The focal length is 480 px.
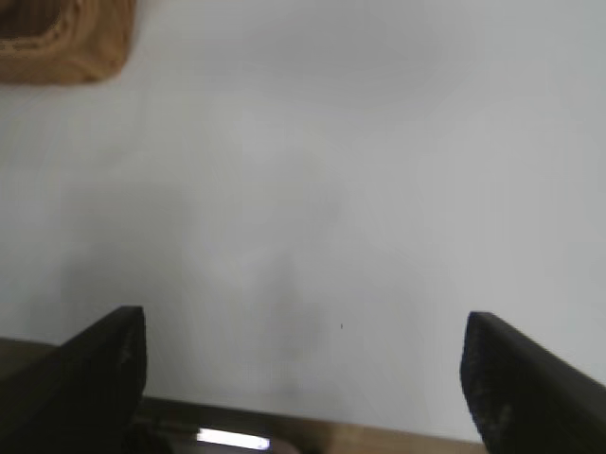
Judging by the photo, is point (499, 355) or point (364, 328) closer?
point (499, 355)

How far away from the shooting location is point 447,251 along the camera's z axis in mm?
287

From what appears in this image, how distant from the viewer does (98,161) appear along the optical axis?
0.313 m

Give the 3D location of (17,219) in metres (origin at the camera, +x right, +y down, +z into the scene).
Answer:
(-0.182, -0.005, 0.309)

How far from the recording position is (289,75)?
1.039 feet

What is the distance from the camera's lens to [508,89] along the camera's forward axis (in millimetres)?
304

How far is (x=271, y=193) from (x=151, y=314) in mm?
103

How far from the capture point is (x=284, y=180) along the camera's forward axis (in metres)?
0.302

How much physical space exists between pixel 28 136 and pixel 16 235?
0.066 meters

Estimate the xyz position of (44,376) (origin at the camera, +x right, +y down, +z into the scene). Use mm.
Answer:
(-45, 26, 84)

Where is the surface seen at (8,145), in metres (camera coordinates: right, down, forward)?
(-0.194, -0.054, 0.320)

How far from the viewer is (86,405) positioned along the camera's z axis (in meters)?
0.091

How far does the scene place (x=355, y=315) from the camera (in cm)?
28.3

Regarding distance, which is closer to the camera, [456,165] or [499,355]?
[499,355]

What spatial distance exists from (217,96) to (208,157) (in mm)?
43

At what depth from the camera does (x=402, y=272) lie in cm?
28.6

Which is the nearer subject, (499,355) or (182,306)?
(499,355)

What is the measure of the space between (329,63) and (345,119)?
41 mm

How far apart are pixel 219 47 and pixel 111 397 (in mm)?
273

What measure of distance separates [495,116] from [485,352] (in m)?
0.229

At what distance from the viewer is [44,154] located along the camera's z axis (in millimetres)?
316
